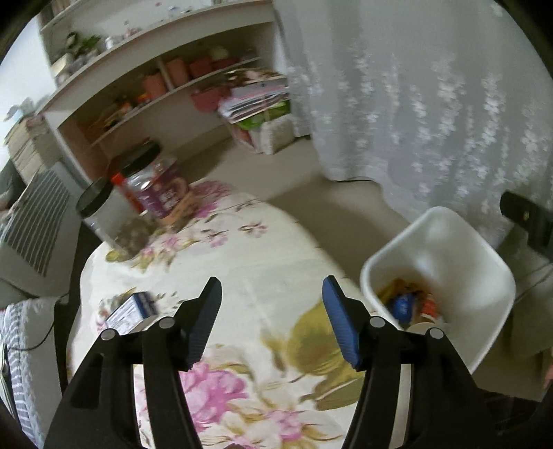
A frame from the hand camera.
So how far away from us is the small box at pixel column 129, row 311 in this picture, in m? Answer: It's roughly 0.273 meters from the lens.
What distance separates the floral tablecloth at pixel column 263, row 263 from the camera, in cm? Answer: About 30.5 centimeters.
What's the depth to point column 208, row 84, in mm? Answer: About 938 millimeters from the camera.
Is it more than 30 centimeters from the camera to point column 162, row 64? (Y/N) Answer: Y
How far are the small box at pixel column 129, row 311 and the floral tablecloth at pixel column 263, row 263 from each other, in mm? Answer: Approximately 240 millimeters.
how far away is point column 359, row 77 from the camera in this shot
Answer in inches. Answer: The camera is 16.6 inches from point column 359, row 77.
